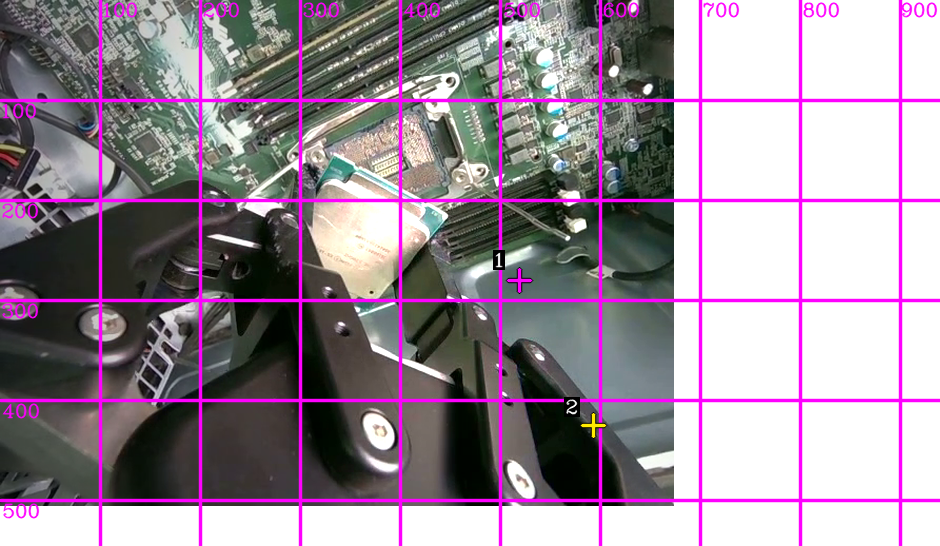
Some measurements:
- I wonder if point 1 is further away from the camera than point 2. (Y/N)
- Y
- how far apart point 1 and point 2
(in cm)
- 18.1 cm
